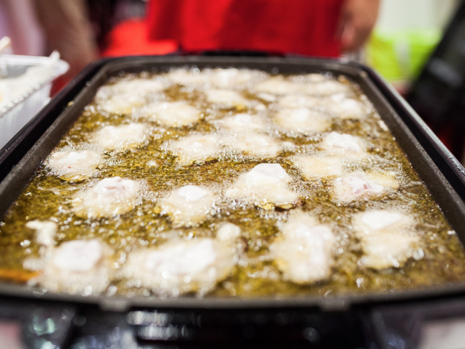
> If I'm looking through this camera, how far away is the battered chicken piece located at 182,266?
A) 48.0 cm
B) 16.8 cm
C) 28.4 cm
C)
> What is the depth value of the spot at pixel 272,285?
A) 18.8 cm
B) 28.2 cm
B)
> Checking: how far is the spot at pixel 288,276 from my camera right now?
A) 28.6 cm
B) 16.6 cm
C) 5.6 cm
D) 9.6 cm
A)
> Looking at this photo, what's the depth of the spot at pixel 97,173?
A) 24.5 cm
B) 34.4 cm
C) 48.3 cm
B)
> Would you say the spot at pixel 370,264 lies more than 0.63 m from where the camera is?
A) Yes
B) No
B)
